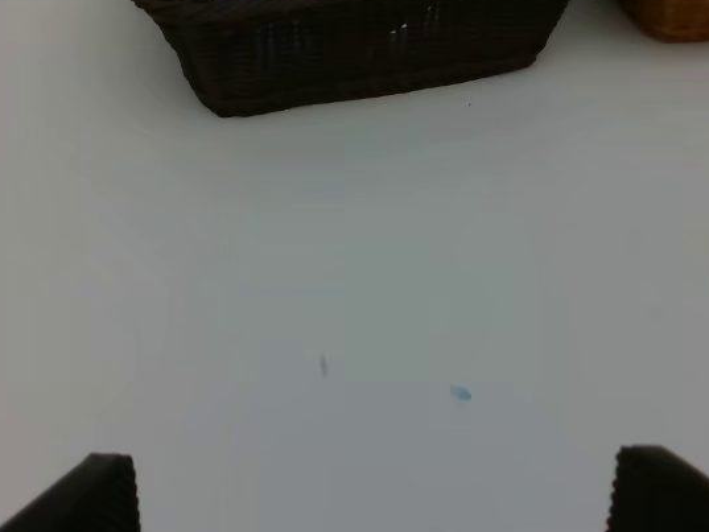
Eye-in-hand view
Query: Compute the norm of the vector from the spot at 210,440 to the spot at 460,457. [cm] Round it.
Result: 12 centimetres
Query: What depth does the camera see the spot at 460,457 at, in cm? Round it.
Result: 38 centimetres
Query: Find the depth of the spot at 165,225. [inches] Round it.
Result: 19 inches
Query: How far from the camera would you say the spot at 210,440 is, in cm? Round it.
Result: 39 centimetres
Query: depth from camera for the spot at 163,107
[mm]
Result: 551 millimetres
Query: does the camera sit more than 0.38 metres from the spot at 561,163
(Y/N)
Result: Y
